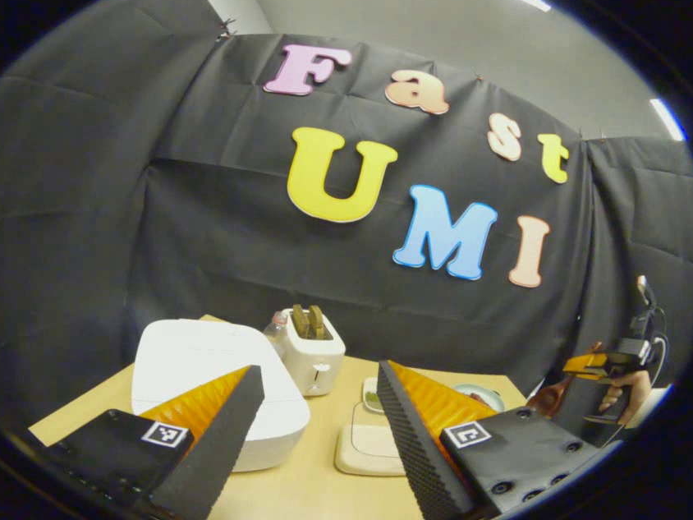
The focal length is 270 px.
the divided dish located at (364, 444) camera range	41.7 cm.
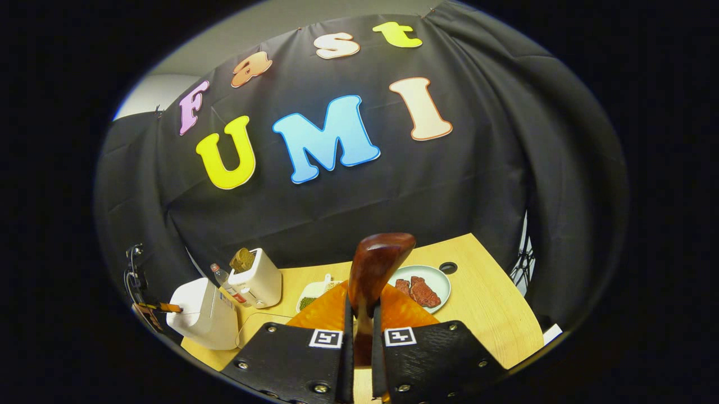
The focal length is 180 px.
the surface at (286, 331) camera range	6.1 cm.
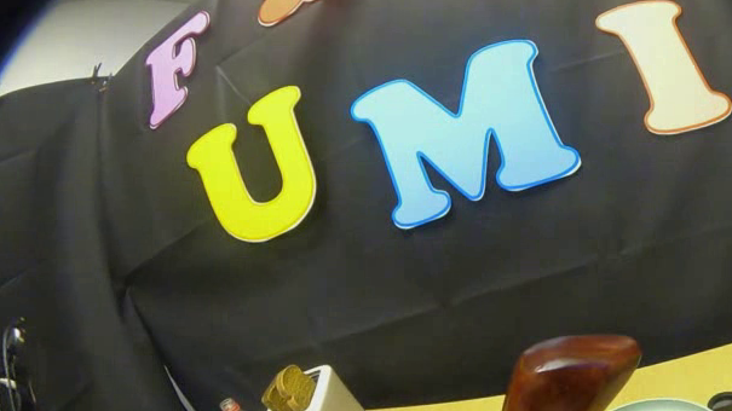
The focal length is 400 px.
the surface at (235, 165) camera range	83.7 cm.
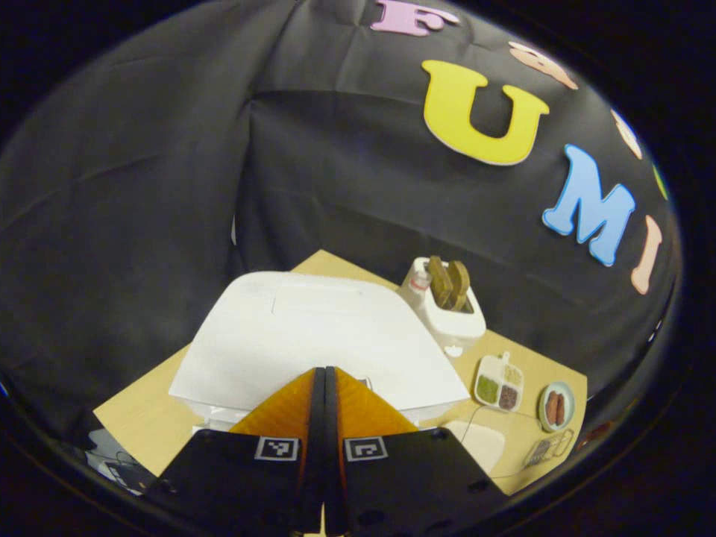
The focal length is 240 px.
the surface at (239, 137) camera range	59.6 cm.
